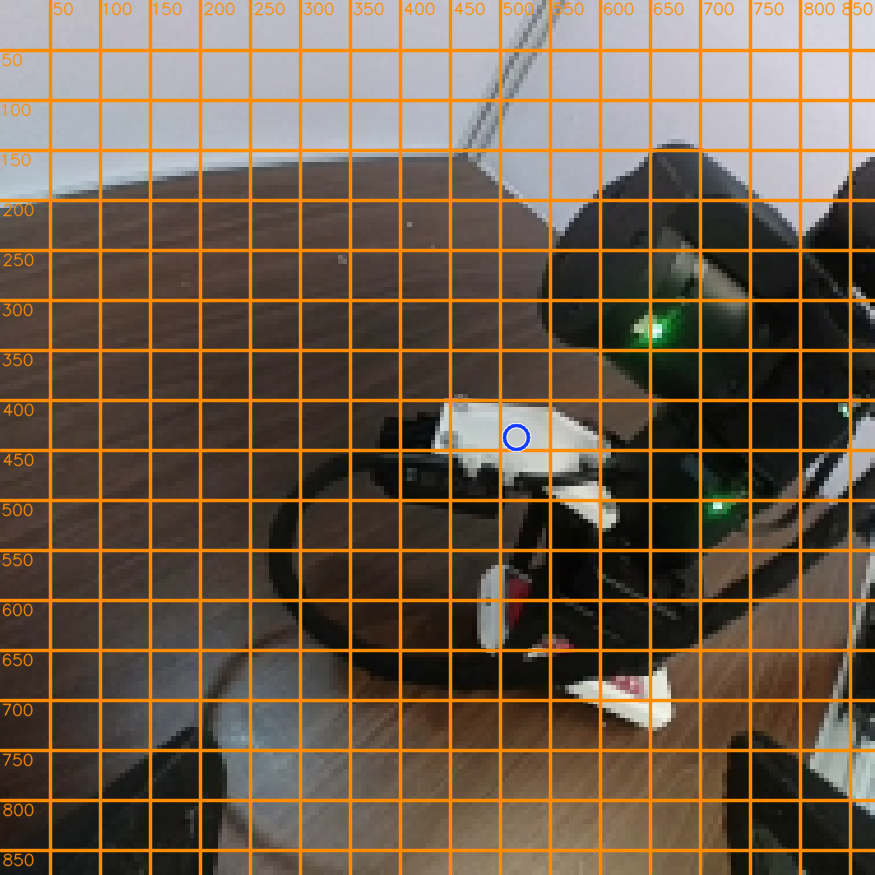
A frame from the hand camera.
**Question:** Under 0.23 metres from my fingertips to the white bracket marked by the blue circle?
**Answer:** yes

